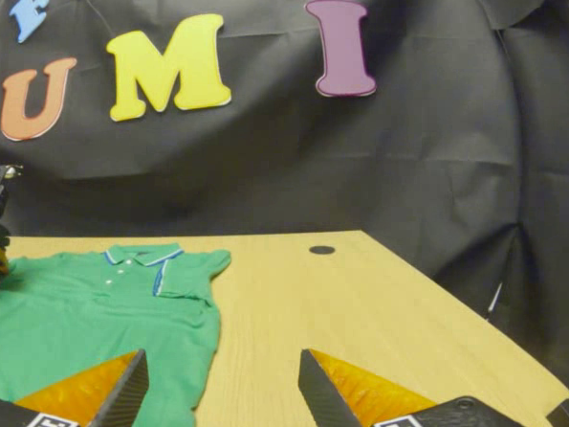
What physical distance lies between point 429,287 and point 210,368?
0.348m

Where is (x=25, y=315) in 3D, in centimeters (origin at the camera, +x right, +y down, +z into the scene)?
(-35.5, 16.4, 29.0)

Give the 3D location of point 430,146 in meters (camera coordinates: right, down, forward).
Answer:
(0.357, -0.180, 0.657)

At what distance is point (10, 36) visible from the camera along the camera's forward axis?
0.606m

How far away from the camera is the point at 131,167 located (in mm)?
717

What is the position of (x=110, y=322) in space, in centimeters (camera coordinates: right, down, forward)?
(-21.4, 15.7, 31.8)

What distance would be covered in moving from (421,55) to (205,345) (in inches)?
32.32

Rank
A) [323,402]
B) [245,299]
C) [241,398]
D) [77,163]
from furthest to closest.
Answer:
[77,163], [245,299], [241,398], [323,402]

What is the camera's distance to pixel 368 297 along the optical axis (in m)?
0.415

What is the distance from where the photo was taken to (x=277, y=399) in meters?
0.219

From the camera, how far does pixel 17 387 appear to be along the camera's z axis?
158 mm

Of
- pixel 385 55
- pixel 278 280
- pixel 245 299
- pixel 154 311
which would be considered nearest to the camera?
pixel 154 311

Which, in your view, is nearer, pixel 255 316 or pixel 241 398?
pixel 241 398

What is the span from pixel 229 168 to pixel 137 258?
340 mm

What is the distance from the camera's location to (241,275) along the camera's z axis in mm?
503

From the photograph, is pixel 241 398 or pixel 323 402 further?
pixel 241 398

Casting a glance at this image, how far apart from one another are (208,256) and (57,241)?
0.472 m

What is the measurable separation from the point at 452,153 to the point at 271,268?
51.2 centimetres

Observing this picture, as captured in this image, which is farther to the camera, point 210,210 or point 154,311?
point 210,210

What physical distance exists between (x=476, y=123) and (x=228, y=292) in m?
0.688

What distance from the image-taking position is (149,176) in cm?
72.8

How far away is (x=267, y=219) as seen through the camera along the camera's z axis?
778mm

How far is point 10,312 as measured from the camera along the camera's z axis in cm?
28.6
